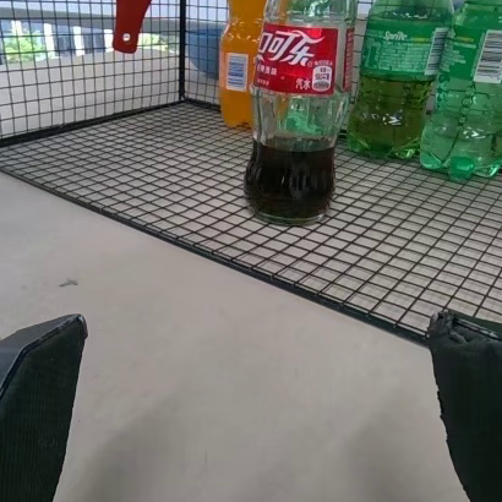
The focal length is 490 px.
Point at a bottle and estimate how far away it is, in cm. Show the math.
Location: (294, 114)
Edges: (253, 102), (347, 110)
Apparent span = √((347 − 253)² + (110 − 102)²) = 94 px
Real span ≈ 5.3 cm
Depth = focal length × real span ÷ apparent span = 490 × 5.3 ÷ 94 = 27.6 cm
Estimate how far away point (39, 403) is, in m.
0.078
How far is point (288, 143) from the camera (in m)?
0.278
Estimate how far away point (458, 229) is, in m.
0.303
